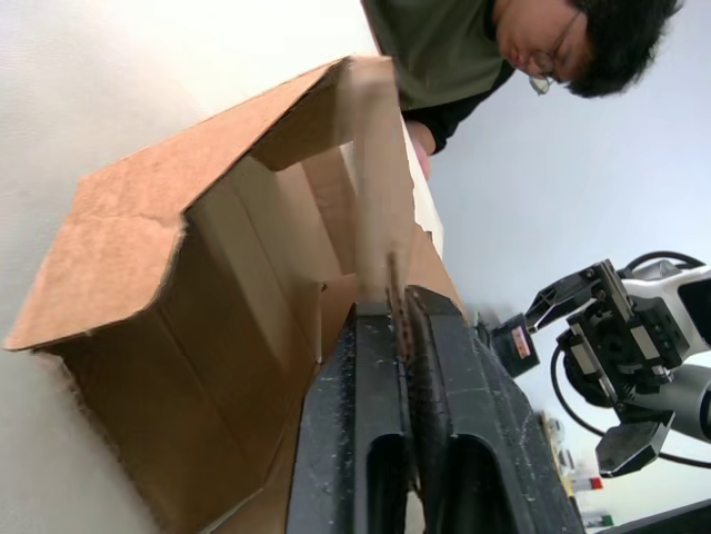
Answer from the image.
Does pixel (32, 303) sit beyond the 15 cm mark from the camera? nope
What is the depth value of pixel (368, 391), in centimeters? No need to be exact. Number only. 6
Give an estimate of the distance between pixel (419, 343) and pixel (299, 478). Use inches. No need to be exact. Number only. 1
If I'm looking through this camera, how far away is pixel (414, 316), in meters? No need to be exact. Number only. 0.08
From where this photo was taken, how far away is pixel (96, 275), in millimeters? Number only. 67
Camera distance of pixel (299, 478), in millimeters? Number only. 55
